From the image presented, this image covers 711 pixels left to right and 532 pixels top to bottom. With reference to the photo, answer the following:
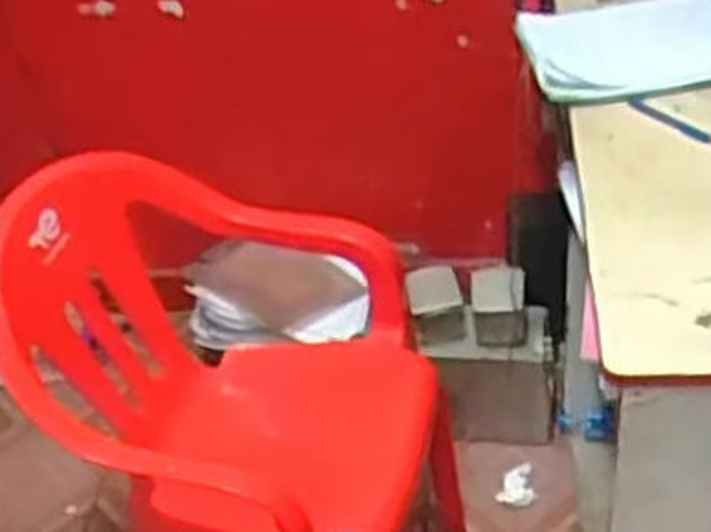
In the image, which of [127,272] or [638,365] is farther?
[127,272]

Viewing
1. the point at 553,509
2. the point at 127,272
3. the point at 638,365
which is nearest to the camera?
the point at 638,365

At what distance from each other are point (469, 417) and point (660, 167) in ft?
2.336

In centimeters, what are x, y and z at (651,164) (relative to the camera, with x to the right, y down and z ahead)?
(36.4, -12.3, 143.5)

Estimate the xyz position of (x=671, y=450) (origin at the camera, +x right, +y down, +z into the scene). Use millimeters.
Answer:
(326, 191, 1180)

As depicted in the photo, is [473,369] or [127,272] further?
[473,369]

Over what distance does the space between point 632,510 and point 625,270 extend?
10.29 inches

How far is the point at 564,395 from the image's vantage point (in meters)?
2.067

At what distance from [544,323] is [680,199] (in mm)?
655

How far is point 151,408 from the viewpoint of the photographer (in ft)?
5.323

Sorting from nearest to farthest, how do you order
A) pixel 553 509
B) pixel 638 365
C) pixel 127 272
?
pixel 638 365, pixel 127 272, pixel 553 509

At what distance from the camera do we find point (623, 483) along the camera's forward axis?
4.017 ft

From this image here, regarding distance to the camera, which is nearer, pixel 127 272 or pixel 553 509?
pixel 127 272

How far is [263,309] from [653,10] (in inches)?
35.38

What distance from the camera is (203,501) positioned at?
1.459 m

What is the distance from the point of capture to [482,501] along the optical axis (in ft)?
6.425

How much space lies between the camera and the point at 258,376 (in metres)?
1.665

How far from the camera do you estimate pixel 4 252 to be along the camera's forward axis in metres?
1.459

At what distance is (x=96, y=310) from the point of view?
1567 millimetres

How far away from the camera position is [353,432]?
1.652m

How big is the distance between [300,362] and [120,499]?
592 millimetres

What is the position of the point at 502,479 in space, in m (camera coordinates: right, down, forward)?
(0.257, 0.374, 1.990)

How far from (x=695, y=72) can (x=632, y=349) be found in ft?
1.785
